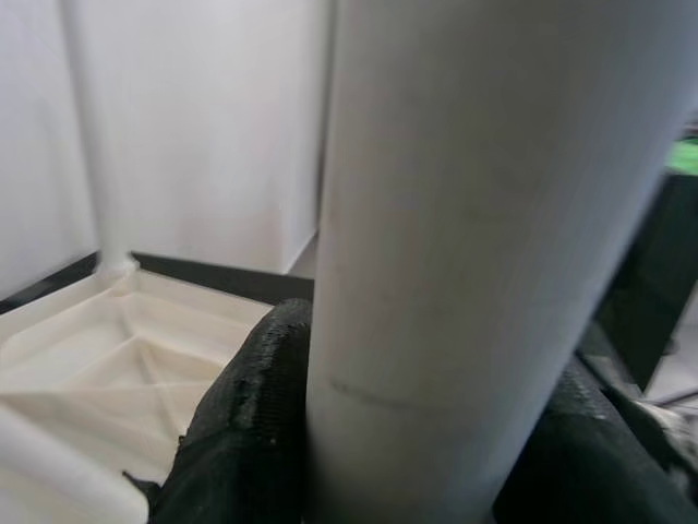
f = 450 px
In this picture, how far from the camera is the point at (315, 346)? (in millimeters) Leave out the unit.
60
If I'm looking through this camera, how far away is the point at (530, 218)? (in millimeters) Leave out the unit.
50
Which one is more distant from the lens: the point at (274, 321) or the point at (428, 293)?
point at (274, 321)
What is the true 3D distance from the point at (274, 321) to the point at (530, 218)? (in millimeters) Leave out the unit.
47
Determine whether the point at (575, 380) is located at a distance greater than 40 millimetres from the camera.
Yes.
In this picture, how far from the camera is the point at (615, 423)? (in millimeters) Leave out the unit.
61
